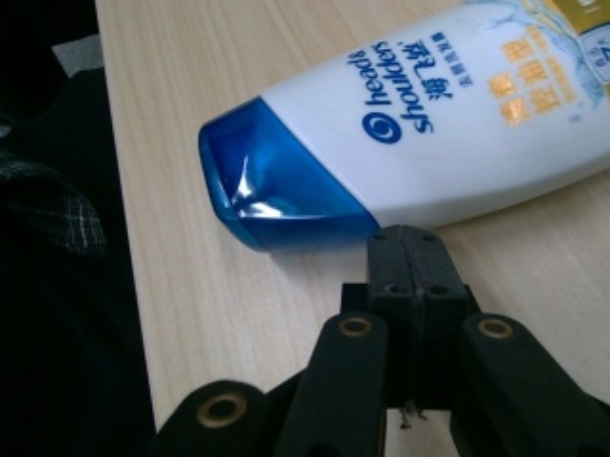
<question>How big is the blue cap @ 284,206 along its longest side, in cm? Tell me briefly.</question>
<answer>The estimate for the length of the blue cap @ 284,206 is 4.8 cm.</answer>
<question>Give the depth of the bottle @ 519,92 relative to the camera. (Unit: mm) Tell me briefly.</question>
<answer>The z-distance from the camera to the bottle @ 519,92 is 105 mm.</answer>
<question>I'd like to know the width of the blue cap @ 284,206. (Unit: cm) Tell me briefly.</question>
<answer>The span of the blue cap @ 284,206 from edge to edge is 3.0 cm.</answer>
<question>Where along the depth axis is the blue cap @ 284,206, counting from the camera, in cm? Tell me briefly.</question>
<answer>The z-distance from the camera to the blue cap @ 284,206 is 10.8 cm.</answer>
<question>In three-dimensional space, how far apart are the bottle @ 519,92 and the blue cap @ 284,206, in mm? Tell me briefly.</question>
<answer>Taking depth into account, the bottle @ 519,92 and the blue cap @ 284,206 are 67 mm apart.</answer>
